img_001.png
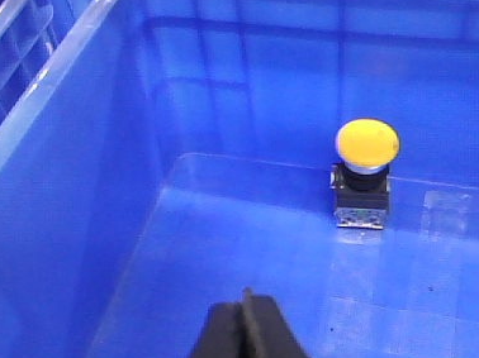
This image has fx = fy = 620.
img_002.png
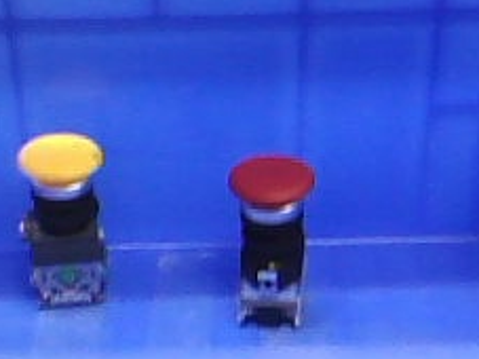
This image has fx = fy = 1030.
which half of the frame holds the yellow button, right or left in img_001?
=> Right
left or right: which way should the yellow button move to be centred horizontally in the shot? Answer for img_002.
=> Right
